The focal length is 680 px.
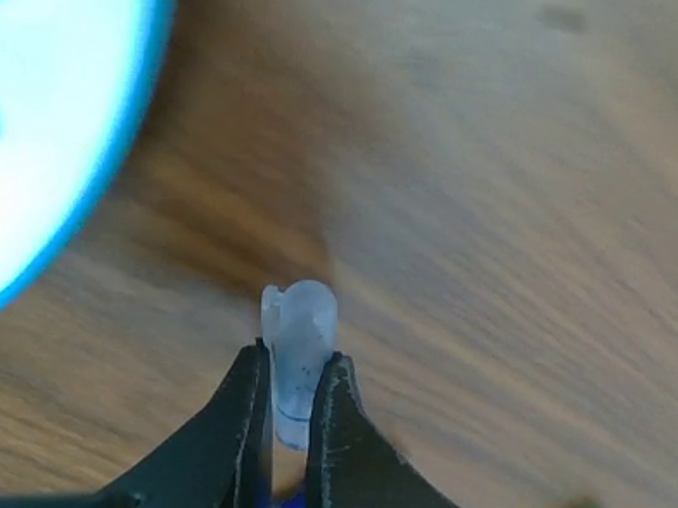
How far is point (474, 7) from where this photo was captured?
0.127 meters

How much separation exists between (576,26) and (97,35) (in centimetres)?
8.9

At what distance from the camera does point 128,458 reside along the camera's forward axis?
0.604ft

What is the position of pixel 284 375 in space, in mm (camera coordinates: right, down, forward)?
(-11, 25, 139)

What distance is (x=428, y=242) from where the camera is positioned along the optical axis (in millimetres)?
156

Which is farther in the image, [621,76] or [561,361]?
[561,361]

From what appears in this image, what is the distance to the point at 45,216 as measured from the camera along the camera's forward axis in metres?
0.117

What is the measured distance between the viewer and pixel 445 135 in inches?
5.56

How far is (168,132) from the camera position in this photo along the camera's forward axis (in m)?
0.132

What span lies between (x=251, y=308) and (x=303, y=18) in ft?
0.225

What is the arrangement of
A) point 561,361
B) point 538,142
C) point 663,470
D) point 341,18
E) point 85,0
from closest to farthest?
point 85,0
point 341,18
point 538,142
point 561,361
point 663,470

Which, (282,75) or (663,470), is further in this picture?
(663,470)

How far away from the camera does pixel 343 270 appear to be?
0.158 metres

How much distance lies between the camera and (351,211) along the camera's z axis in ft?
0.487

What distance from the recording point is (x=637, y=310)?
0.178 metres

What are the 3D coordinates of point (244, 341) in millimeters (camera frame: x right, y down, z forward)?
(-23, 21, 165)

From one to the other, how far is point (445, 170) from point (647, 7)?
50 mm

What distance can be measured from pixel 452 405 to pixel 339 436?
10.1 cm

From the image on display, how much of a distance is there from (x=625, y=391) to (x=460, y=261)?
76 mm

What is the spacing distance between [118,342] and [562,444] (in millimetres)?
136

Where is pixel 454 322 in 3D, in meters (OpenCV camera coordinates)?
(0.029, 0.017, 0.171)

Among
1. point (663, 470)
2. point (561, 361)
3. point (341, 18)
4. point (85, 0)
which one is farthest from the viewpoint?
point (663, 470)
